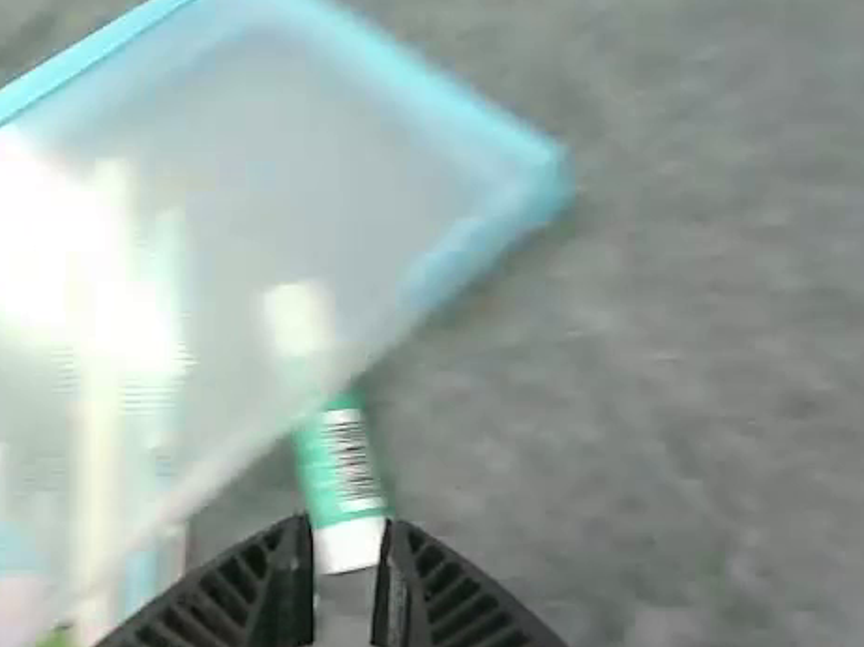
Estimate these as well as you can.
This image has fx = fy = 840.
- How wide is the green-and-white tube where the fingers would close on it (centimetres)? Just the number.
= 2.2
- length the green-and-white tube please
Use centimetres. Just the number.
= 4.7
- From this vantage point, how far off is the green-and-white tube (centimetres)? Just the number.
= 24.4
